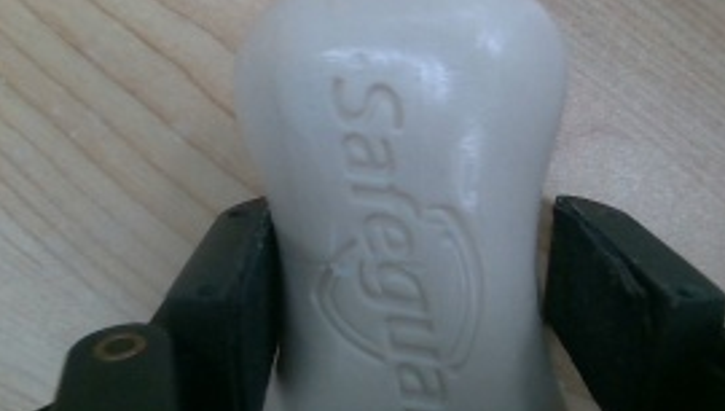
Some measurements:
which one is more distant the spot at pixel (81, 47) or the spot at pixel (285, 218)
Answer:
the spot at pixel (81, 47)
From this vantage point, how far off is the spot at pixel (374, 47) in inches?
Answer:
2.8 inches
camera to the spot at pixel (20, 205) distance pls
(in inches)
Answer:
4.5 inches
